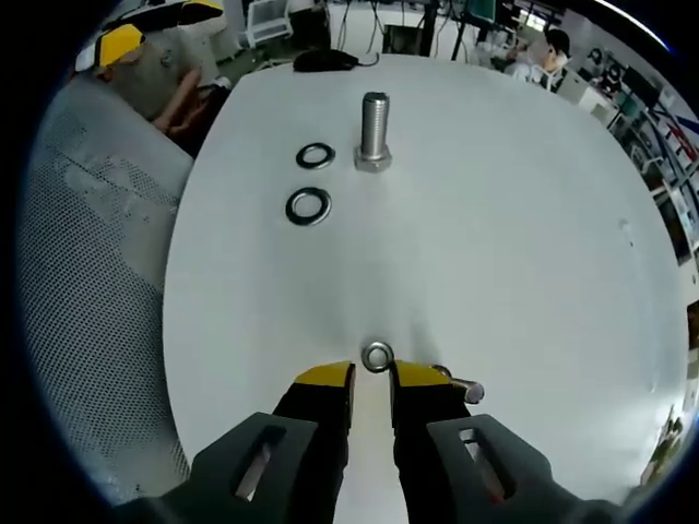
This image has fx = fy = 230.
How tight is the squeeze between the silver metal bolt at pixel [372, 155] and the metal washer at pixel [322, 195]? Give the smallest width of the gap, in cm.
3.4
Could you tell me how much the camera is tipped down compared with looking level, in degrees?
68
